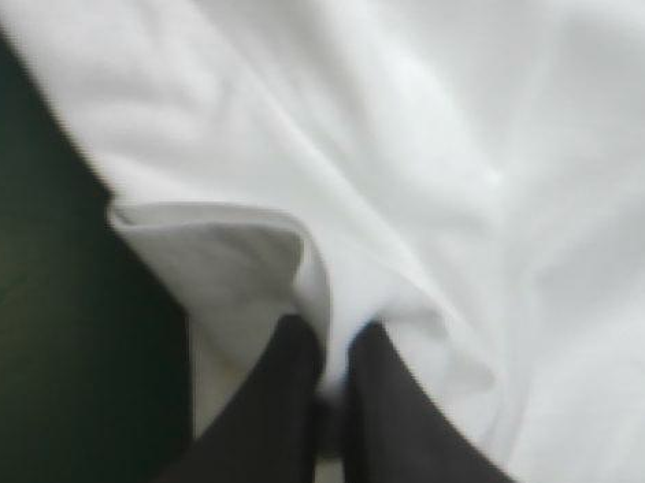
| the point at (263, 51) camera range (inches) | 6.0 |
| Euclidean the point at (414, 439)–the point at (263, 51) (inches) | 3.9 |
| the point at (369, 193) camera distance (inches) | 6.1 |
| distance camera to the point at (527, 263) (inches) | 6.6 |
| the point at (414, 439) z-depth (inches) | 3.1 |
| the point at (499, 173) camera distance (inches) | 6.6 |
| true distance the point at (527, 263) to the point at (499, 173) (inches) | 0.9 |
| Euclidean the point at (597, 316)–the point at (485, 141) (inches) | 2.1 |
